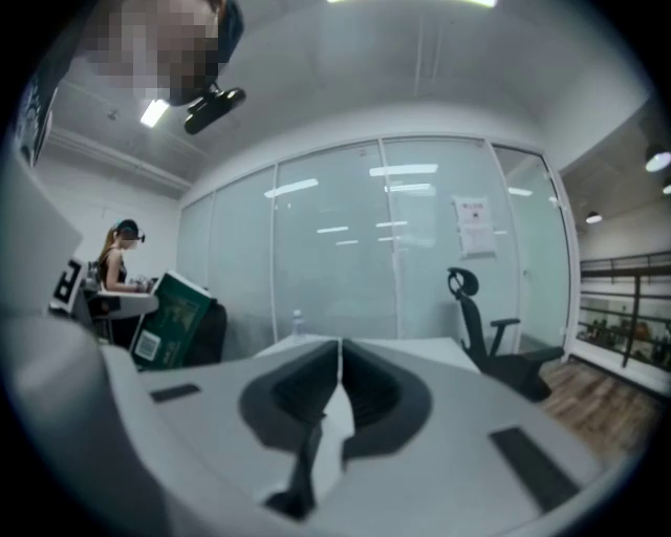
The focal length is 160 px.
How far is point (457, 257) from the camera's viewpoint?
1.01 metres

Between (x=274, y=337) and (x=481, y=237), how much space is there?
6.496 ft

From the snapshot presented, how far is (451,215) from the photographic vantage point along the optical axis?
1.03m

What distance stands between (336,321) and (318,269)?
450 mm

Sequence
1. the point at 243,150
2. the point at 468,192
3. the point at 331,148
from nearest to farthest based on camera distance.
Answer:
the point at 468,192
the point at 331,148
the point at 243,150

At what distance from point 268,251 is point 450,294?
1.59 m

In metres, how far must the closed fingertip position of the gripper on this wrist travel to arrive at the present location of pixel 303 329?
0.68

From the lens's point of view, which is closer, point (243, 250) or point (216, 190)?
point (243, 250)

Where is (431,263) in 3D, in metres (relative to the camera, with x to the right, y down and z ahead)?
(0.685, -0.020, 1.060)

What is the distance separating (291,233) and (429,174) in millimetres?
1290

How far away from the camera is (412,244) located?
1.10 m

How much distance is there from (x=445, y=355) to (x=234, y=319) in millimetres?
1916

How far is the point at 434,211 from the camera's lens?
1068mm

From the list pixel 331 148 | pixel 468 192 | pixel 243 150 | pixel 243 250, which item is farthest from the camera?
pixel 243 150

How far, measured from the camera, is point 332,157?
1323 mm

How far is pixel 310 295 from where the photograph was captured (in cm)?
129.0

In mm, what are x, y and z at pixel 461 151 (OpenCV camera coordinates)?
(1110, -1034, 1006)

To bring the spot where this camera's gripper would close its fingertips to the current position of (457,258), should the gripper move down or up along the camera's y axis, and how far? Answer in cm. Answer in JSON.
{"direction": "up", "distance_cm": 11.3}

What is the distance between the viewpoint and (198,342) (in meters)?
0.66

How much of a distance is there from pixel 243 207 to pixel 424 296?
2003 mm

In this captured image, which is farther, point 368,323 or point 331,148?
point 331,148

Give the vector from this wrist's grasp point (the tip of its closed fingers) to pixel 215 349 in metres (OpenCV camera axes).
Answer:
(-0.602, 0.360, 0.504)

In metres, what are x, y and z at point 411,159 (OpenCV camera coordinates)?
(0.629, -0.916, 1.130)

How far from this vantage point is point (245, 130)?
1760mm

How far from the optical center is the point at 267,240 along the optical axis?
4.746 feet

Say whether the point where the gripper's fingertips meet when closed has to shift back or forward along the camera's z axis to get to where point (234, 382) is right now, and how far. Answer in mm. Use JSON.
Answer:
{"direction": "back", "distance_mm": 54}
